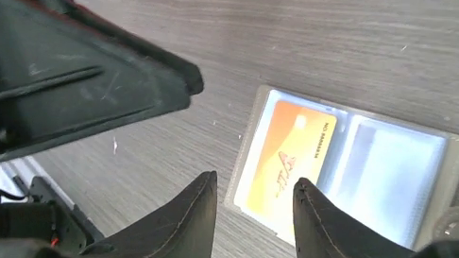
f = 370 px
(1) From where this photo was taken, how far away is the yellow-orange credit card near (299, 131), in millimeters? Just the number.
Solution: 258
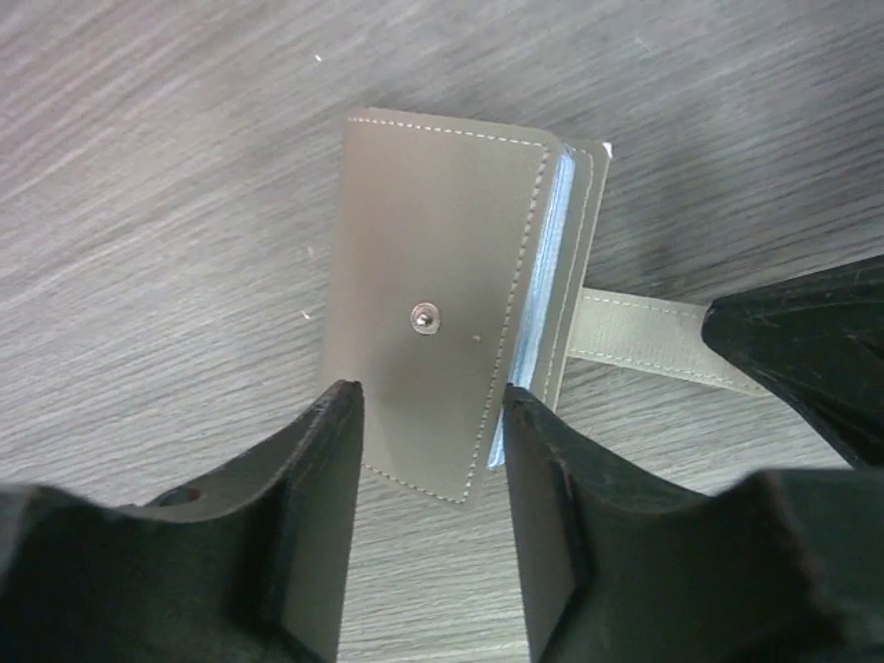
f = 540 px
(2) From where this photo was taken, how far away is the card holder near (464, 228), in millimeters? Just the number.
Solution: 141
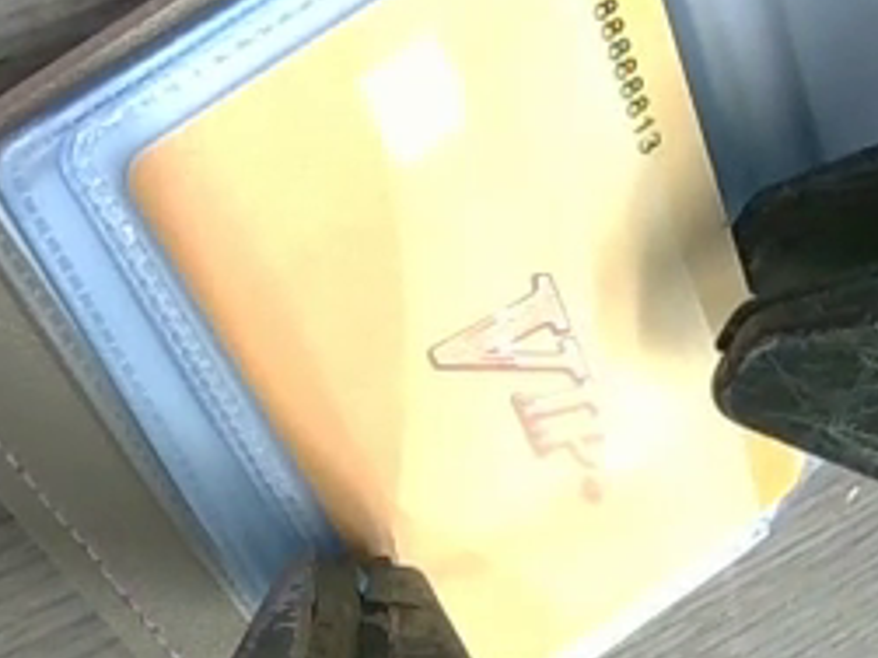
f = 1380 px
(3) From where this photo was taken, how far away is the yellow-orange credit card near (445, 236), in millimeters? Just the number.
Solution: 134
